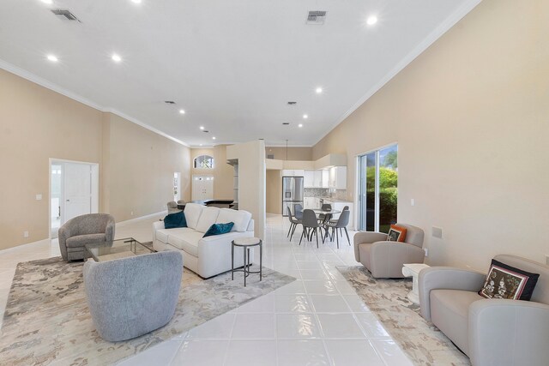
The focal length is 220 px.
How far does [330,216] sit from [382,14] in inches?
164

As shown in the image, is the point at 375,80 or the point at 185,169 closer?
the point at 375,80

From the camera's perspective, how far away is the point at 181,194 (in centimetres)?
1191

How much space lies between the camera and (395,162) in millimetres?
4895

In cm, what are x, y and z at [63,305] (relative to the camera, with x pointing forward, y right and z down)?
(263, -253, 147)

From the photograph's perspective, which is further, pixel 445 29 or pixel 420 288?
pixel 445 29

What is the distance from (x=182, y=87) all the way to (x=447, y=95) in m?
5.07

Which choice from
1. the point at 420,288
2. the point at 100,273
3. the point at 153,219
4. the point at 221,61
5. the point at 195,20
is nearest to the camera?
the point at 100,273

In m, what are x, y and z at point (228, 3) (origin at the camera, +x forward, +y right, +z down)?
(2.69, -0.56, -2.20)

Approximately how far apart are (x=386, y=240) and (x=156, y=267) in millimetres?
3465

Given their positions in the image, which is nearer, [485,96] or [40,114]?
[485,96]

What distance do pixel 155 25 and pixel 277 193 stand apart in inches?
320

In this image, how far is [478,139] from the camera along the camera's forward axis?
106 inches

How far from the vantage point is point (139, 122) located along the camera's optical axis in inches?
316

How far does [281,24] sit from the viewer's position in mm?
3045

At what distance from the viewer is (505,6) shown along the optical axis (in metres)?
2.38

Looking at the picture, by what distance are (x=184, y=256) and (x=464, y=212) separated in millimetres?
4179

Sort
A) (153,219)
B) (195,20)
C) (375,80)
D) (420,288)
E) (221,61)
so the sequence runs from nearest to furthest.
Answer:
1. (420,288)
2. (195,20)
3. (221,61)
4. (375,80)
5. (153,219)

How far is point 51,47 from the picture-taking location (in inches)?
144

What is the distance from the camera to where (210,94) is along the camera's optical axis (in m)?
5.43

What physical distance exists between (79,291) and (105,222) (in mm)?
1784

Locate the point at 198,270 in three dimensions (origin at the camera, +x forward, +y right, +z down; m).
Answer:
(3.36, -1.16, 1.34)

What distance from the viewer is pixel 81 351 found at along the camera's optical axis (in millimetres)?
1906
